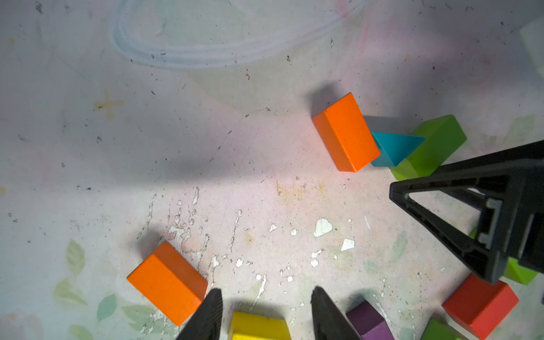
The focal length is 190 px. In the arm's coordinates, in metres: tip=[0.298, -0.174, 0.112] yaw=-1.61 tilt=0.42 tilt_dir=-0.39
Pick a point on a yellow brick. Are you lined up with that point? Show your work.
Yellow brick: at (259, 326)
Spot straight below the gripper: (252, 224)
Error right in the image ~ 0.005 m
Error up in the image ~ -0.092 m
Image right, in the arm's axes = (cos(yaw), sin(yaw)) = (cos(-1.61), sin(-1.61)) = (-0.039, -0.999)
Image up, in the arm's axes = (-sin(yaw), cos(yaw)) = (0.999, -0.039)
Move = error right * image right + error up * image up = 0.005 * (-0.039, -0.999) + (-0.092) * (0.999, -0.039) = (-0.092, -0.001) m
Target = tip + move = (0.298, -0.174) + (-0.092, -0.001) = (0.206, -0.175) m
Length of the move = sqrt((-0.092)**2 + (-0.001)**2) = 0.092 m
Lined up (within 0.02 m)? 0.092 >= 0.02, so no
